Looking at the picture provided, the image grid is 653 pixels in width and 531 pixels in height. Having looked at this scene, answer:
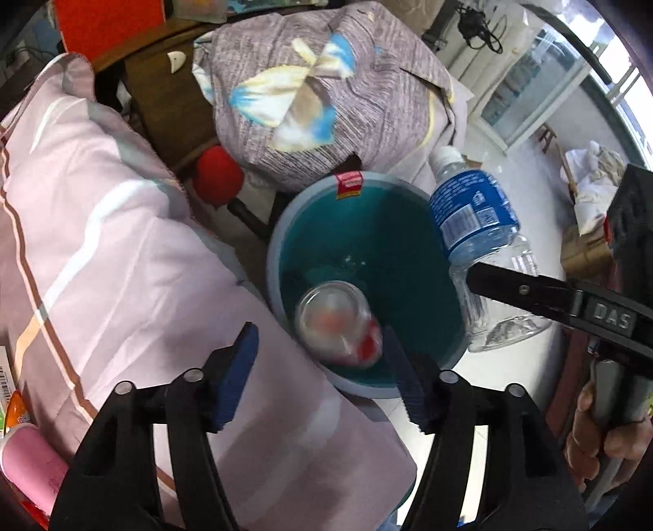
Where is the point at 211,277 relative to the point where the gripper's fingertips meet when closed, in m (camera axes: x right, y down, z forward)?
(-0.064, -0.028, 0.011)

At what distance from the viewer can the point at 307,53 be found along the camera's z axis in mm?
218

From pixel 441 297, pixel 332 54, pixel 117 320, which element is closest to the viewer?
pixel 117 320

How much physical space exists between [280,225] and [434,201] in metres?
0.13

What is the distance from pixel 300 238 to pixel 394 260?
0.16m

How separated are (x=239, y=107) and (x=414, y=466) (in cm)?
37.1

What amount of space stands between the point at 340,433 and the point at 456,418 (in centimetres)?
9.3

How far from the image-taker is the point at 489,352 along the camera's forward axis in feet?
2.35

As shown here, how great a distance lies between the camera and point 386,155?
27.4 cm

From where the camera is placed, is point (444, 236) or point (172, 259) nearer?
point (172, 259)

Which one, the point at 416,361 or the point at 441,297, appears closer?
the point at 416,361

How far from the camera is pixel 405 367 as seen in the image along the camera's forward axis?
3.44 inches

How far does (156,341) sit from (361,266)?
1.164 ft

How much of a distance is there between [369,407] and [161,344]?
0.17 m

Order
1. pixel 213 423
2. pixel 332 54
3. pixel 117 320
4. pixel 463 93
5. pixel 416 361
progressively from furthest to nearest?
pixel 463 93 → pixel 332 54 → pixel 117 320 → pixel 416 361 → pixel 213 423

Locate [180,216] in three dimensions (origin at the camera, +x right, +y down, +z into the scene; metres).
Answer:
(-0.099, -0.035, 0.157)

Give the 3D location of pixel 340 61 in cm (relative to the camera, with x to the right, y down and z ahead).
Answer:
(2.2, -21.3, 19.8)

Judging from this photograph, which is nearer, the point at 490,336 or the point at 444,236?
the point at 490,336

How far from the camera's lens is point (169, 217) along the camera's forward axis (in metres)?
0.14

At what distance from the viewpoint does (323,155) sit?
244 millimetres

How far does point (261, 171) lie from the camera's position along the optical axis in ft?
0.86

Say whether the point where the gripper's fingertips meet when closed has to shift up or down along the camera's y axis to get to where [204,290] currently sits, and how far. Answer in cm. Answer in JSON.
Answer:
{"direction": "up", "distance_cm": 2.1}

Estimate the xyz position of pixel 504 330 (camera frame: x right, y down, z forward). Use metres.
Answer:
(0.112, 0.039, 0.118)

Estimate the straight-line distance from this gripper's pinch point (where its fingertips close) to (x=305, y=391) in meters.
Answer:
0.04

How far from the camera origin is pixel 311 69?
0.20 m

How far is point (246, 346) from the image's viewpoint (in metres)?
0.10

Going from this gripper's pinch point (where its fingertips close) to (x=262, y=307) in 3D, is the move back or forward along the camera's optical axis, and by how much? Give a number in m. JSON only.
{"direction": "forward", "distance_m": 0.029}
